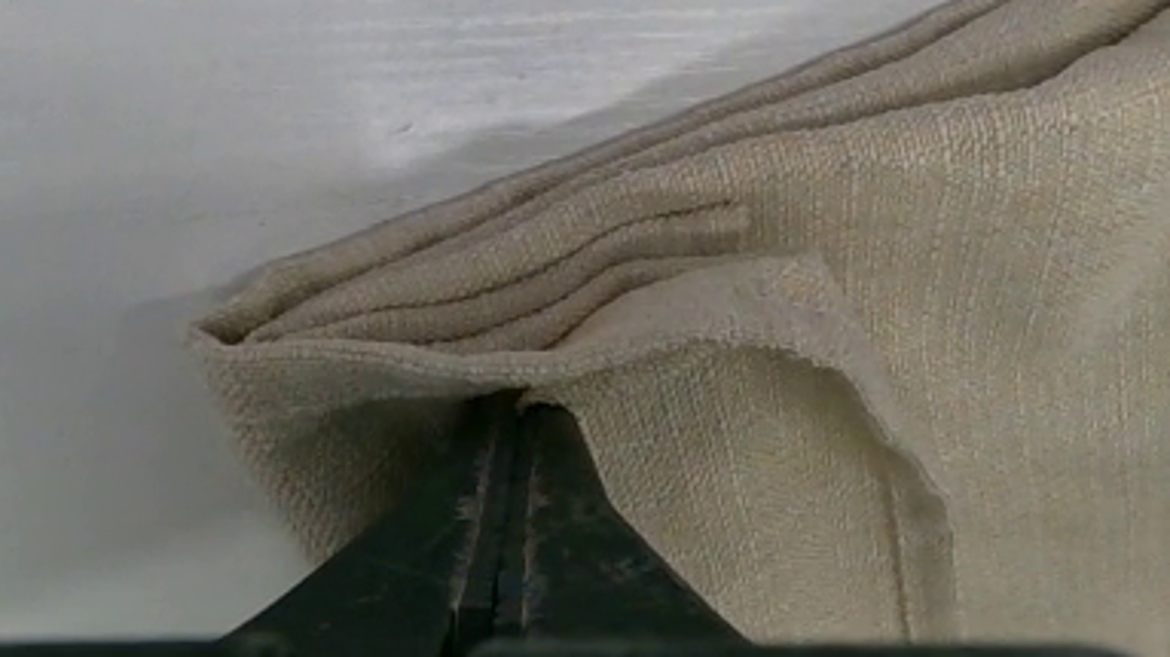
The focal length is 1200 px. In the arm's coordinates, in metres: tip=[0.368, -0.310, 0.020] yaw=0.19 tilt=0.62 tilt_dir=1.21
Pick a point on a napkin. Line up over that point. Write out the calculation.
Napkin: at (1110, 310)
Going straight down, the gripper lands at: (502, 400)
Gap right in the image ≈ 0.090 m
Gap up in the image ≈ 0.003 m
Image right, in the arm's axes = (cos(yaw), sin(yaw)) = (cos(0.19), sin(0.19)) = (0.982, 0.189)
Image up, in the arm's axes = (-sin(yaw), cos(yaw)) = (-0.189, 0.982)
Move = gap right × image right + gap up × image up = 0.090 × (0.982, 0.189) + 0.003 × (-0.189, 0.982) = (0.088, 0.020) m
Goal = tip + move = (0.368, -0.310) + (0.088, 0.020) = (0.456, -0.290) m
Length of the move = √(0.088² + 0.020²) = 0.090 m
Lined up before the move (within 0.02 m)? 0.090 ≥ 0.02, so no
